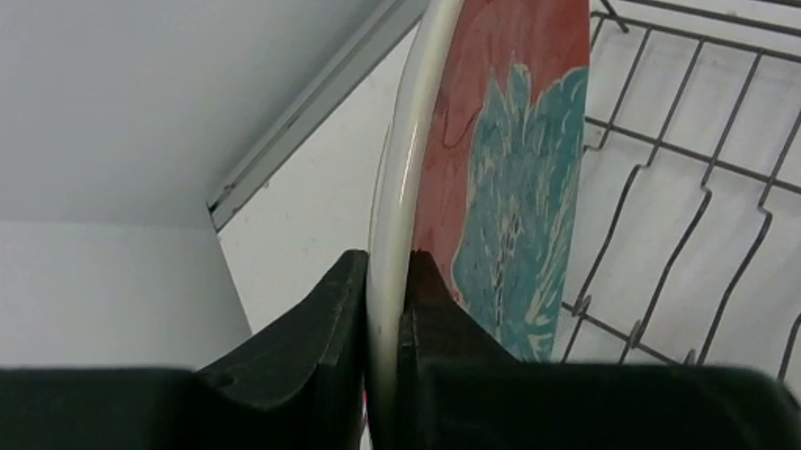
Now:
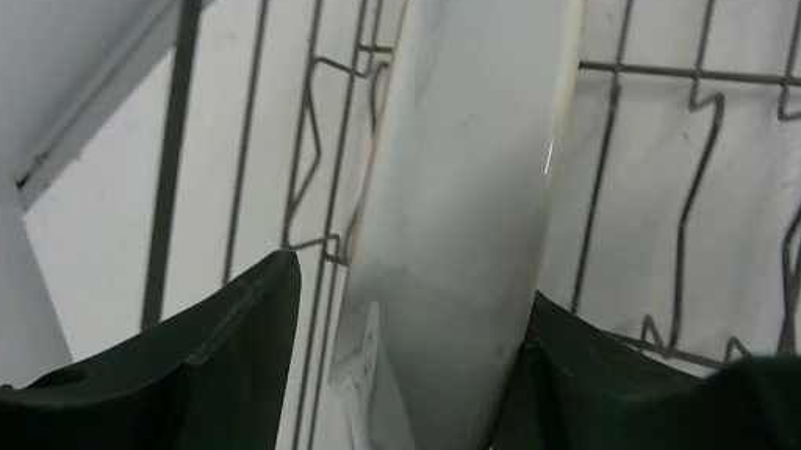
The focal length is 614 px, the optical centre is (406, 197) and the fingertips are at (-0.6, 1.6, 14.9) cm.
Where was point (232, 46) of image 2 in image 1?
[390, 95]
